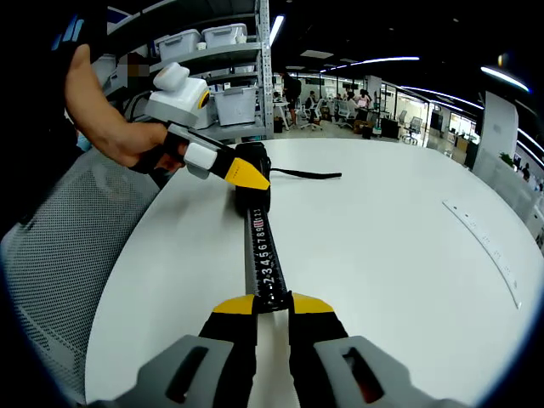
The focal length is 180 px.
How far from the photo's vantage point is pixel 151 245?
0.648 ft

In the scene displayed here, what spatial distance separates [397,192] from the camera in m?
0.281

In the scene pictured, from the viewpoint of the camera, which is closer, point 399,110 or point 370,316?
point 370,316

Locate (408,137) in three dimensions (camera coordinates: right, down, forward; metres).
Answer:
(3.760, -2.060, 3.734)

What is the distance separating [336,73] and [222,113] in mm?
5921

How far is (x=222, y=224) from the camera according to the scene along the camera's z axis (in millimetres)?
230

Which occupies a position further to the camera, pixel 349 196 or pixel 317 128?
pixel 317 128

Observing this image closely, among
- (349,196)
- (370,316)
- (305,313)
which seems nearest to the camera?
(305,313)

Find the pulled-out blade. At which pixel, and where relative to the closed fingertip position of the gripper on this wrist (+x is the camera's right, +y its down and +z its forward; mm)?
[261,246], offset (-16, -30, 29)

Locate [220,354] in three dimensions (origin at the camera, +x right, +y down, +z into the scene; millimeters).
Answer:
(-20, 53, 47)

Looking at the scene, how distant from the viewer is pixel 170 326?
114 millimetres

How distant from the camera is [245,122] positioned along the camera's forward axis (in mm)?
1133

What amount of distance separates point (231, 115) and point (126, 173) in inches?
39.13

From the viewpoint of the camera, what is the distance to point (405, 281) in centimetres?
14.0

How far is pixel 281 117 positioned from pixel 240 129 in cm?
342.4

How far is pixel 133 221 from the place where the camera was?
258 millimetres

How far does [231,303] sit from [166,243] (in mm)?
164

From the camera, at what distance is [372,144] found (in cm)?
56.7
